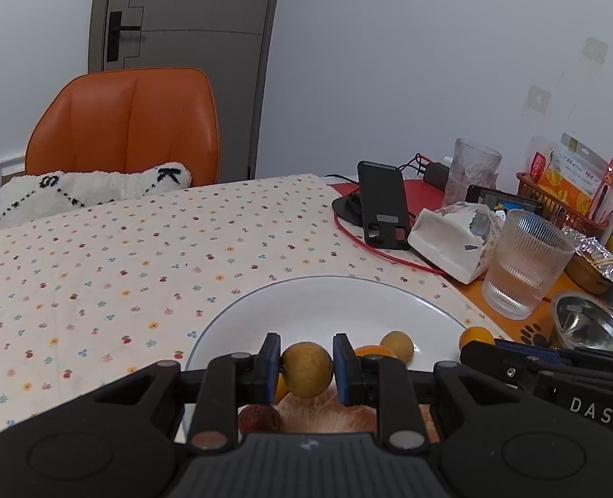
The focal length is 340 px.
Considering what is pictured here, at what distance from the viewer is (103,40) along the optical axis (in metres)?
1.064

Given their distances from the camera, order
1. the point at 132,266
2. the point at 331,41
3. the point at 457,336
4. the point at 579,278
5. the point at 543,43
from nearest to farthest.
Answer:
the point at 457,336 < the point at 132,266 < the point at 579,278 < the point at 543,43 < the point at 331,41

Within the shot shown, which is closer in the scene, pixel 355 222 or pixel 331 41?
pixel 355 222

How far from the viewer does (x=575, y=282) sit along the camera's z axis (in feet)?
1.349

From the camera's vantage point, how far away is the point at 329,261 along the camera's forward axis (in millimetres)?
353

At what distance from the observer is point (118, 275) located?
0.935ft

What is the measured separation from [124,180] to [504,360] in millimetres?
674

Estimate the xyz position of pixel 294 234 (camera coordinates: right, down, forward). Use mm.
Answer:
(-14, -16, 389)

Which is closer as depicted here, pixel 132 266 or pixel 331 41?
pixel 132 266

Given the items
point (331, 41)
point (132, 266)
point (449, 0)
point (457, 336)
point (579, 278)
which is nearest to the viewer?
point (457, 336)

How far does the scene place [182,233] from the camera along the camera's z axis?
36.1cm

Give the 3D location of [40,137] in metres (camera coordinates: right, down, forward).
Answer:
(-0.589, -0.255, 0.544)

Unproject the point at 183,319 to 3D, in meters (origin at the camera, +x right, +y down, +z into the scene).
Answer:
(-0.099, 0.056, 0.254)

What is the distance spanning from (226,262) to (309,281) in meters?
0.107

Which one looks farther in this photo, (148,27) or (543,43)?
(148,27)

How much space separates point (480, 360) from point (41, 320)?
0.329m

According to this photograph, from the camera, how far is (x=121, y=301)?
10.11 inches

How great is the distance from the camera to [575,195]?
514 millimetres

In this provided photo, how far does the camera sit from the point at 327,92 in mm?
1222

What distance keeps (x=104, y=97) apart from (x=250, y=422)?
0.750m

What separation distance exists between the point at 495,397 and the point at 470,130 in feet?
2.848

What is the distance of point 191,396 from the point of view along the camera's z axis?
9.1cm

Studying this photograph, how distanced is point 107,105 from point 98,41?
2.853 ft
